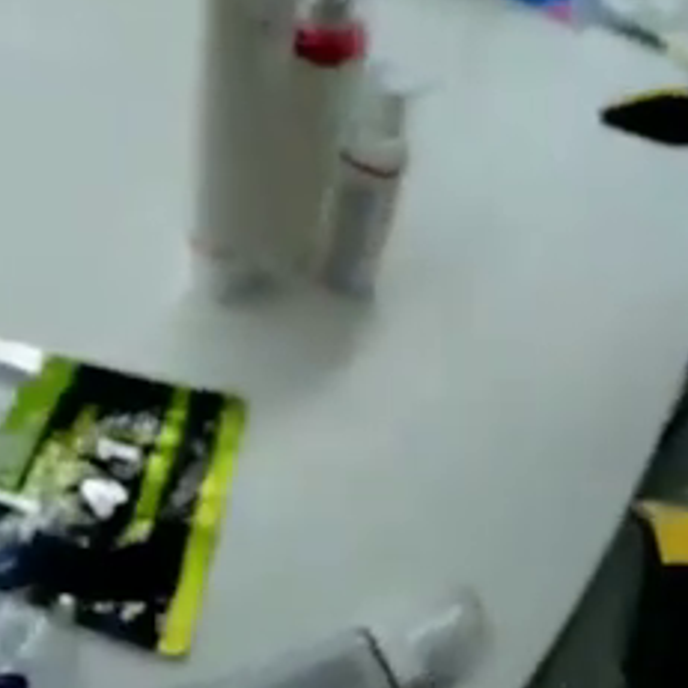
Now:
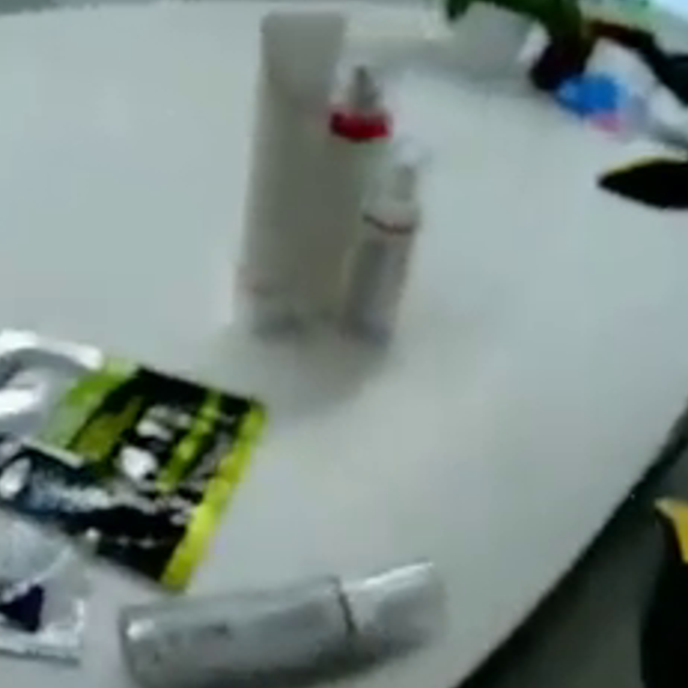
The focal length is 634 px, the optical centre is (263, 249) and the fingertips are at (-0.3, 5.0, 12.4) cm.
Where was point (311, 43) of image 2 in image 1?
out of view
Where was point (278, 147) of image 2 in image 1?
[234, 78]
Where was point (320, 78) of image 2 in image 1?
out of view
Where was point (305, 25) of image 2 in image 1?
out of view
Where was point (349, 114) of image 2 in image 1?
[316, 31]
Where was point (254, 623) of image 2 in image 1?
out of view
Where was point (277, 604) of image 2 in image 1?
[303, 667]
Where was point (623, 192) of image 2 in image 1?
[628, 127]
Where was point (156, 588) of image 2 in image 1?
[152, 659]
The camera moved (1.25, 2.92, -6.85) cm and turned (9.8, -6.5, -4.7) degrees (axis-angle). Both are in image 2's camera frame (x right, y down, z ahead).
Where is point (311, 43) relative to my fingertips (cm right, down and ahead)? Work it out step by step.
Same point in image 1: out of view, so can't triangulate
Depth ≈ 29.8 cm
Right of the camera ≈ 2.3 cm
Down from the camera ≈ -10.1 cm
Offset = (right, down, depth) - fingertips = (2.3, -10.1, 29.8) - (-0.3, 5.0, 12.4) = (2.6, -15.1, 17.4) cm
Would the fingertips close on that exact spot? no
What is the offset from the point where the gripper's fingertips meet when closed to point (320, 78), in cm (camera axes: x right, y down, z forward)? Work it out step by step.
Same point in image 1: out of view, so can't triangulate
Depth ≈ 31.3 cm
Right of the camera ≈ 2.9 cm
Down from the camera ≈ -8.7 cm
Offset = (right, down, depth) - fingertips = (2.9, -8.7, 31.3) - (-0.3, 5.0, 12.4) = (3.2, -13.7, 18.9) cm
Would the fingertips close on that exact spot? no
